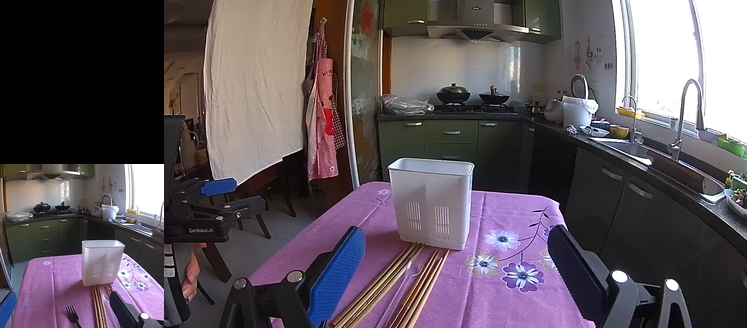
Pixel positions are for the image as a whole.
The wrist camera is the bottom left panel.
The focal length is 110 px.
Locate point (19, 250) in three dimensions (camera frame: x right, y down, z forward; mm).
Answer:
(-1049, 47, 1669)

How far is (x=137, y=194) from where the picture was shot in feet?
5.151

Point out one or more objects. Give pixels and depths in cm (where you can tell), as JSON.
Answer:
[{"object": "pink flowered tablecloth", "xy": [46, 287], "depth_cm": 37.4}, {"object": "clear plastic spoon", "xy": [113, 315]}, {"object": "white plastic utensil holder", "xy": [102, 263], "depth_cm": 37.1}]

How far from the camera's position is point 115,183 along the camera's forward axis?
1.759 m

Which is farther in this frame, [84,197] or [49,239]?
[84,197]

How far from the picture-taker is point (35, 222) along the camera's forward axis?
166.7cm

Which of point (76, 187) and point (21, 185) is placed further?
point (76, 187)

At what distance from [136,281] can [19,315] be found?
0.471 m

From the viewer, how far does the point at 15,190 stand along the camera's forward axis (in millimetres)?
1723

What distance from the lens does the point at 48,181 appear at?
78.89 inches

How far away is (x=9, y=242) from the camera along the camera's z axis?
1544mm

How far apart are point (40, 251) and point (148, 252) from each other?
1.669 meters

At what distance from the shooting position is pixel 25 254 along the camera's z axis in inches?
69.10

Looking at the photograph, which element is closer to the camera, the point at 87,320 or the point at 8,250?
the point at 87,320

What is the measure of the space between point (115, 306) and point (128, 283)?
0.383 meters

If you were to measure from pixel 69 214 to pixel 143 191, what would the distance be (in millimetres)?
1391

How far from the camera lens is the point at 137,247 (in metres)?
1.042

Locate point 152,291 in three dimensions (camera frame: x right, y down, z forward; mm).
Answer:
(310, 172, 375)
